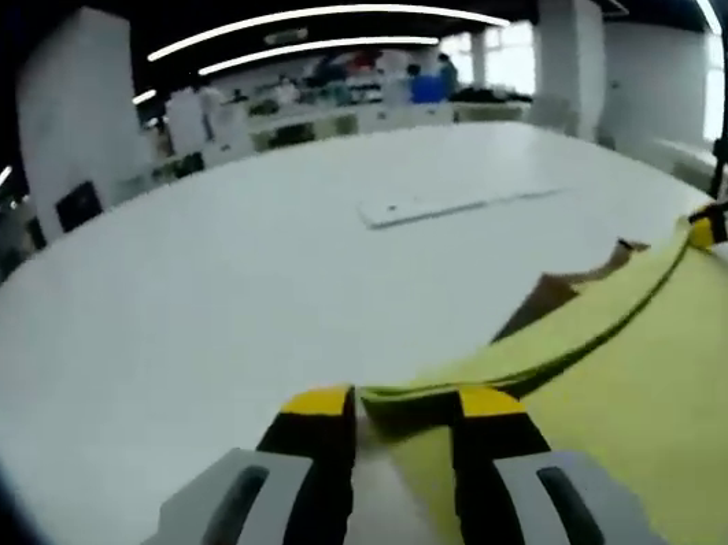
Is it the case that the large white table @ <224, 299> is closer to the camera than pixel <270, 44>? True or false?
True
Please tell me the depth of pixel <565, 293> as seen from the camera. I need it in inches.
It's 6 in away.
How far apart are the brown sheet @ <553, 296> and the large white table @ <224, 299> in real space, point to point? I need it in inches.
The distance is about 9 in.
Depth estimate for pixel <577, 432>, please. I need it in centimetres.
The camera is 8 cm from pixel <577, 432>.
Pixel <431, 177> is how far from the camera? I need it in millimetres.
371 mm, roughly.
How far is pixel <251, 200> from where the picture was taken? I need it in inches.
15 in from the camera.
